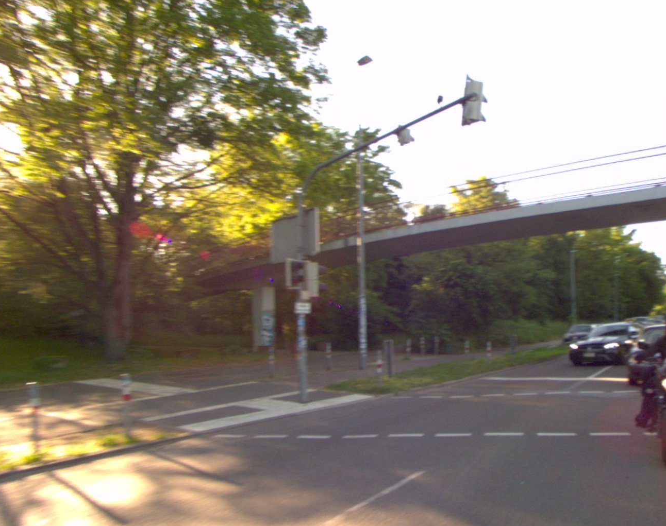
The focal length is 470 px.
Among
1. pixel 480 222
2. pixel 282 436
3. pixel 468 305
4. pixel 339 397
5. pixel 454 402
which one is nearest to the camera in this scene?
pixel 282 436

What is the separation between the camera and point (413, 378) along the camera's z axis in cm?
1390

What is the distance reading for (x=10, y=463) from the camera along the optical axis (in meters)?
6.81

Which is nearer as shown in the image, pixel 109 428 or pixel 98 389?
pixel 109 428

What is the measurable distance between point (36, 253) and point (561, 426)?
69.5ft

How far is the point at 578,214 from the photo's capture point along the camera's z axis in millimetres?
15866

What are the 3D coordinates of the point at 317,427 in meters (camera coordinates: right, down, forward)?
(-0.23, 2.94, 8.21)

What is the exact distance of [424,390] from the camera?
12.1 m

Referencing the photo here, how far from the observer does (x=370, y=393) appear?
1111 centimetres

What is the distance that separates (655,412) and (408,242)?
16342 mm

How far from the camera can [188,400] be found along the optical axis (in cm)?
1151

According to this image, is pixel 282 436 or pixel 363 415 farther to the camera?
pixel 363 415

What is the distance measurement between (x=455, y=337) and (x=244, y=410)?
16339 mm

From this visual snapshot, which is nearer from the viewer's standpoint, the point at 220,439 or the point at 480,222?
the point at 220,439

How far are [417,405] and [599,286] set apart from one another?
54.6m

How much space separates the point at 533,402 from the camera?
8.70m

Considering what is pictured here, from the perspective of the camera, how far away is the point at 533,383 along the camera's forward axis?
1155 cm

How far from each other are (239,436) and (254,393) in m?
4.08

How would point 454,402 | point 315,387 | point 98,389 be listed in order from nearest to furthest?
point 454,402 → point 315,387 → point 98,389

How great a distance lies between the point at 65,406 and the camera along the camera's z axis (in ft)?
36.7

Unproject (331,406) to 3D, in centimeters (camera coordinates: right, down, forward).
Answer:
(2, 314, 1007)

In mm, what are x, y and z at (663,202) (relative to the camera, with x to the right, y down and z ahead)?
(10870, -2053, 14234)

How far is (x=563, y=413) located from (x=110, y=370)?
15.7 meters
